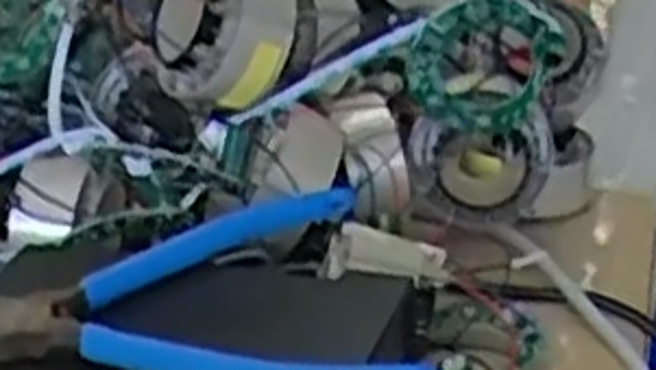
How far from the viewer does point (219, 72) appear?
57.9 centimetres

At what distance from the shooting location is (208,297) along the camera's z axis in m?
0.438

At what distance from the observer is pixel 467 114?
0.586 meters

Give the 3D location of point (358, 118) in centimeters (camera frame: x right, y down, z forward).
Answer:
(1.4, -3.0, 61.3)

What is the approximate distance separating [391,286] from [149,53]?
21.2cm

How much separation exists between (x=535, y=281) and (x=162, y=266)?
0.685 ft

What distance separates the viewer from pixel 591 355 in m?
0.559

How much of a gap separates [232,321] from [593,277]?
0.877ft

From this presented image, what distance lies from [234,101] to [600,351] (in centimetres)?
18.7

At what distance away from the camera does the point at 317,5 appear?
61.4 centimetres

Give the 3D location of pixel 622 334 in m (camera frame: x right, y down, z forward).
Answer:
(0.126, 0.064, 0.573)

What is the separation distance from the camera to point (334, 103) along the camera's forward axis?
24.32 inches

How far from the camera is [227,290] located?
1.446 ft

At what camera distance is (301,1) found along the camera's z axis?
1.946 ft

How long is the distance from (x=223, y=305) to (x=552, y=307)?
0.210m

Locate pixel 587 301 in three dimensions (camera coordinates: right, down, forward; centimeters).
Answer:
(11.3, 5.1, 58.6)

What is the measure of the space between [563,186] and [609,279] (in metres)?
0.060

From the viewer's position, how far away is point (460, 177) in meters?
0.655
